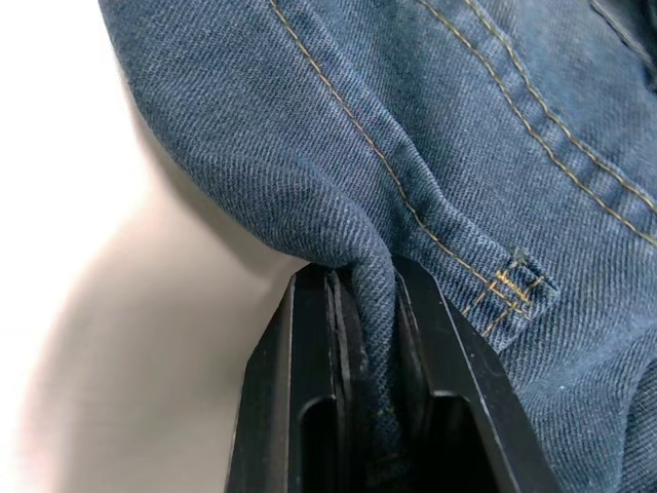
depth reading for the surface at (126,124): 10cm
depth reading for the surface at (554,149): 10cm
depth reading for the surface at (258,353): 6cm
depth reading for the surface at (103,421): 9cm
depth reading for the surface at (411,191): 9cm
